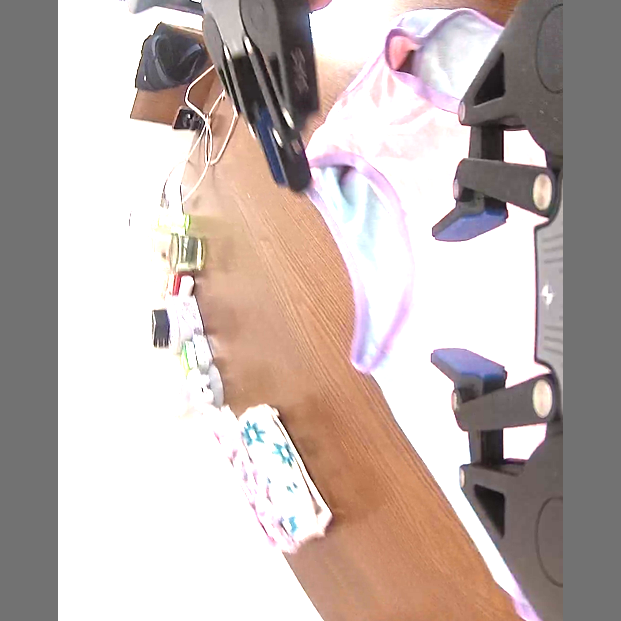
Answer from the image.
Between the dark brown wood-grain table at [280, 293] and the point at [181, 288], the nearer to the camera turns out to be the dark brown wood-grain table at [280, 293].
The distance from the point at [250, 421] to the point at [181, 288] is 0.409 meters.
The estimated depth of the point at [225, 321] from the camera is 0.557 meters.
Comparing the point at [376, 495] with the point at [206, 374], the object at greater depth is the point at [206, 374].
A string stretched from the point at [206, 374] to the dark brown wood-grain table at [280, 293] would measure 0.305 meters.
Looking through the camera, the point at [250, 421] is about 0.394 meters away.
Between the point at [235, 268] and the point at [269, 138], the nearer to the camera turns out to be the point at [269, 138].
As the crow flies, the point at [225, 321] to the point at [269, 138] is 0.384 meters.
